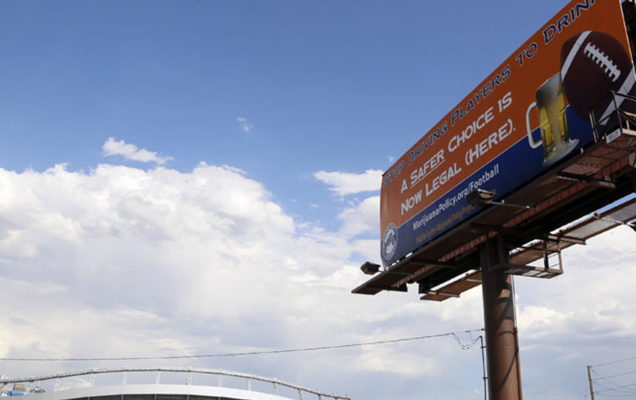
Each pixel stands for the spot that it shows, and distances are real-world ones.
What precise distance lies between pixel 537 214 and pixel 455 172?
343 cm

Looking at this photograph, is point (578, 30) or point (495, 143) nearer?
point (578, 30)

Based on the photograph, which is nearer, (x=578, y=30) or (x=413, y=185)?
(x=578, y=30)

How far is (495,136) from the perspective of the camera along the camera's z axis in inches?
688

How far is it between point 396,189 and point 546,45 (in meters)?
9.83

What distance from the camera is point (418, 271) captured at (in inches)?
913

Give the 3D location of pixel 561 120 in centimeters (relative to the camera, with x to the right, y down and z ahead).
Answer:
(704, -230, 1482)

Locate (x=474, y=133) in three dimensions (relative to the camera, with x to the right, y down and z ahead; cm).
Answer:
(565, -240, 1864)

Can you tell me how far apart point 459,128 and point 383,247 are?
738 centimetres

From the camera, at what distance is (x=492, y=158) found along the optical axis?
17.5 m

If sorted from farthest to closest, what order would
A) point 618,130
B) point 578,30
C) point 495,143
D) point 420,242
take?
1. point 420,242
2. point 495,143
3. point 578,30
4. point 618,130

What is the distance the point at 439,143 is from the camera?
68.3 ft

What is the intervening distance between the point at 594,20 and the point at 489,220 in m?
6.86

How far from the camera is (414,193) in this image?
72.8 ft

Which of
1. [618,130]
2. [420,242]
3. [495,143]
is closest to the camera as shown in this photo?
[618,130]

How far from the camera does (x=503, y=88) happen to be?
17484 mm

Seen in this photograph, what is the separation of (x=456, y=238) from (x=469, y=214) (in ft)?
4.22

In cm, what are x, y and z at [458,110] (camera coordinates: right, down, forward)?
(541, -343, 1994)

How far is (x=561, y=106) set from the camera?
14.9 metres

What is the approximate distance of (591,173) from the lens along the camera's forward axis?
46.0 feet

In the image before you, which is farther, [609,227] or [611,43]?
[609,227]

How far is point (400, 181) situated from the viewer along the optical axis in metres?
23.7

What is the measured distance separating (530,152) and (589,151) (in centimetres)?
316
